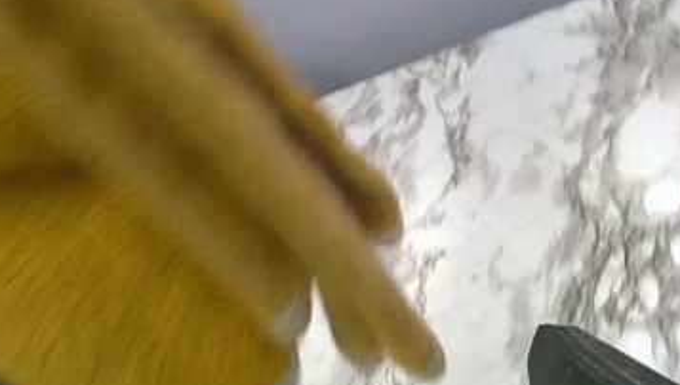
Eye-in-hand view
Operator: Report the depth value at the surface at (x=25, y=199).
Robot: around 9.0 centimeters
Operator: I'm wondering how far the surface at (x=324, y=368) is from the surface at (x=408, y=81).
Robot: around 29.0 centimeters
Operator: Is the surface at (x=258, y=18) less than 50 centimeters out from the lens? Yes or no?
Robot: no
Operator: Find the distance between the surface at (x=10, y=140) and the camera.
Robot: around 8.4 centimeters
